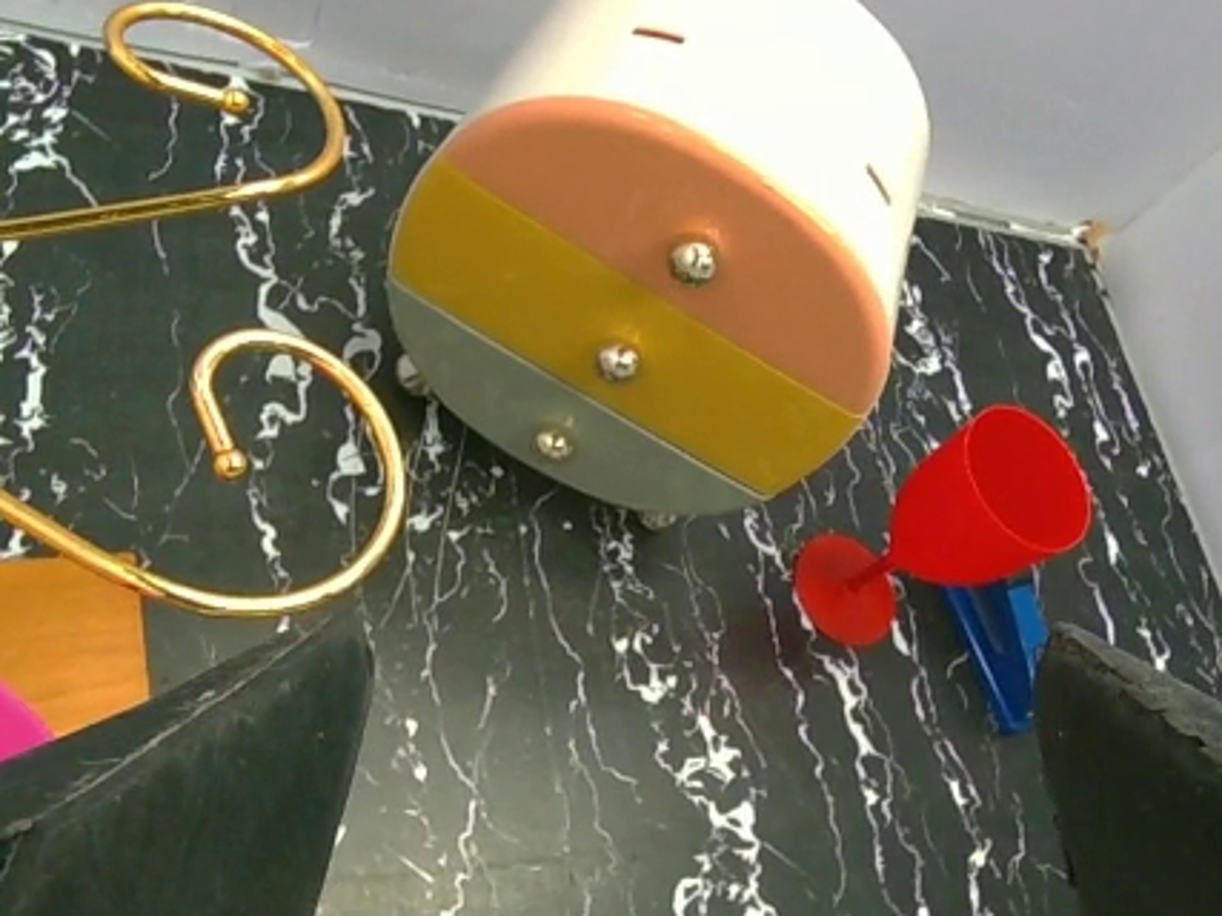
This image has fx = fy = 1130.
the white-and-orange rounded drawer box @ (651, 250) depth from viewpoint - 0.473 meters
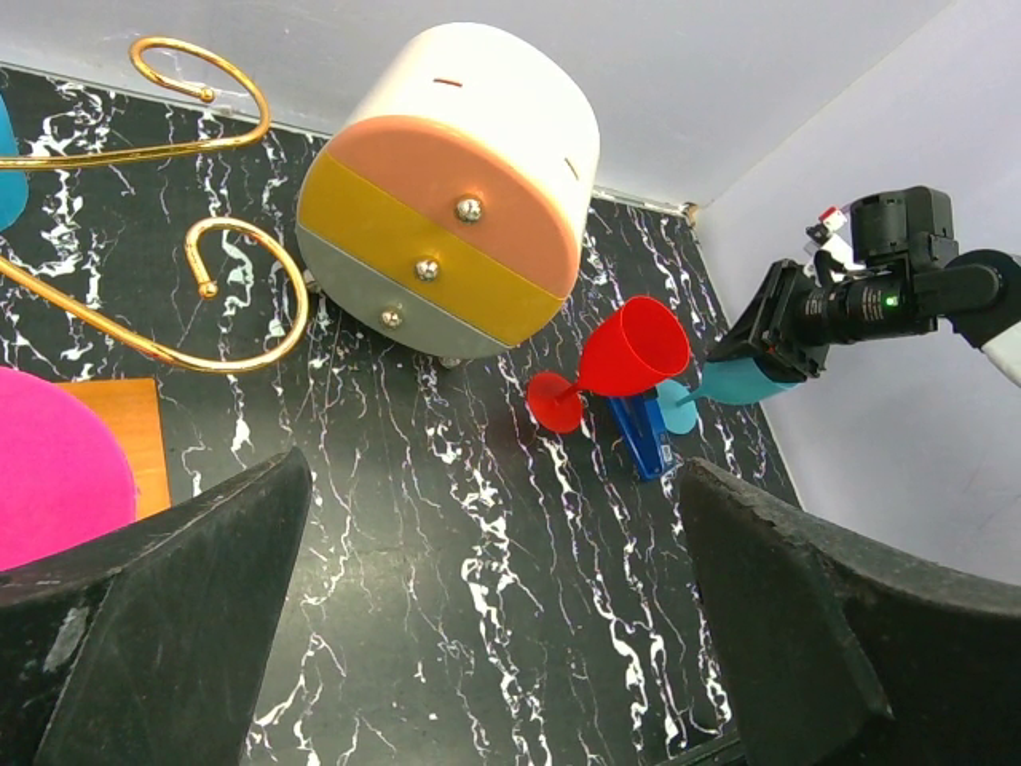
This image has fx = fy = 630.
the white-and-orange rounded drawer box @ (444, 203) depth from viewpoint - 0.468 meters
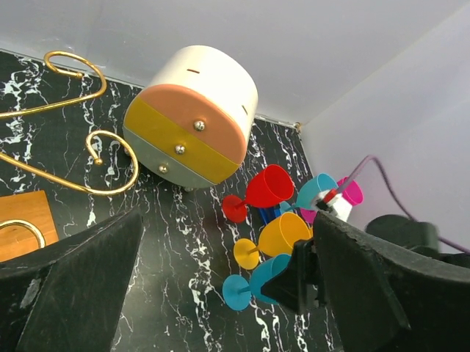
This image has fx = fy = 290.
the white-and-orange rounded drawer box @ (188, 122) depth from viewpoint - 0.500 meters
